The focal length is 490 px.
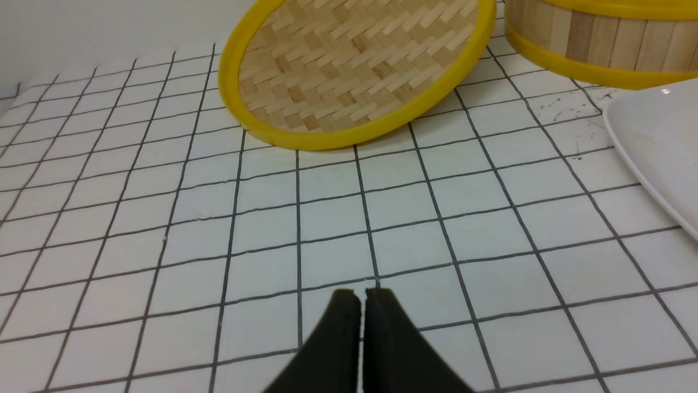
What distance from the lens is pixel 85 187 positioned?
408 millimetres

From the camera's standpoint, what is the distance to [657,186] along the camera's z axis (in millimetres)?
301

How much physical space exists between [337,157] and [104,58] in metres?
0.373

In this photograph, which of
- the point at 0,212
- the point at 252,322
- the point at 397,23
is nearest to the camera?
the point at 252,322

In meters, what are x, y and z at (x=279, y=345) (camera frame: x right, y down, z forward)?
(-0.039, 0.077, 0.268)

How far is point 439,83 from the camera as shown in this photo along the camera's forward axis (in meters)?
0.369

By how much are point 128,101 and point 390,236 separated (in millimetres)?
345

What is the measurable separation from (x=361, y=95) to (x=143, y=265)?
0.722 feet

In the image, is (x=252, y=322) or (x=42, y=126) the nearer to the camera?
(x=252, y=322)

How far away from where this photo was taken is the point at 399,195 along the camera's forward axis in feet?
1.119

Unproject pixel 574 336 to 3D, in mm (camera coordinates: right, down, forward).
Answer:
(111, 66, 245)

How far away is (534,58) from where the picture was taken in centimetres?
43.9

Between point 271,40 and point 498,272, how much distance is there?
1.125ft

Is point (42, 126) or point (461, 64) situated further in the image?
point (42, 126)

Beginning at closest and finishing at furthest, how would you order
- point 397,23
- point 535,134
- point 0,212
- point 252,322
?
point 252,322 < point 535,134 < point 0,212 < point 397,23

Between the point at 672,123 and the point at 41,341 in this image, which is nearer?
the point at 41,341

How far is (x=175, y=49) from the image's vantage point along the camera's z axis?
0.590 m

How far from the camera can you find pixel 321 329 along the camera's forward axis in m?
0.094

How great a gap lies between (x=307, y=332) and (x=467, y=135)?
7.86 inches

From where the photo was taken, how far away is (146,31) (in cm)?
57.3

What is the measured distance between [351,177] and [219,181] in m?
0.106

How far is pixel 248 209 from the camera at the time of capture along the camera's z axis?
0.355 meters

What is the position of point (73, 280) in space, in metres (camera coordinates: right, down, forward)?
(-0.185, 0.052, 0.330)
